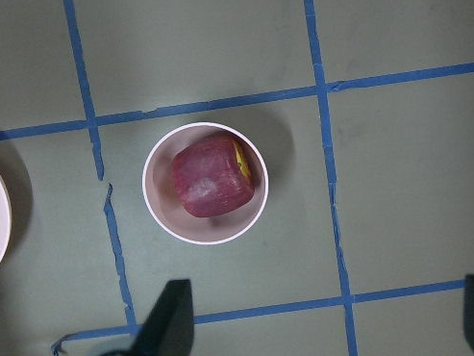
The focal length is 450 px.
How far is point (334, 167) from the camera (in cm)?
47.6
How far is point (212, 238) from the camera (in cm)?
43.2
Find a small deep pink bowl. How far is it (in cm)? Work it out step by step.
Position in the image: (216, 230)
Endpoints: (142, 183), (267, 183)
Span in the image = 267 - 142 = 125 px
Physical span ≈ 11.8 cm
Distance = focal length × physical span / span in the image = 450 × 11.8 / 125 = 42.5 cm
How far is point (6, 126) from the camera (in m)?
0.464
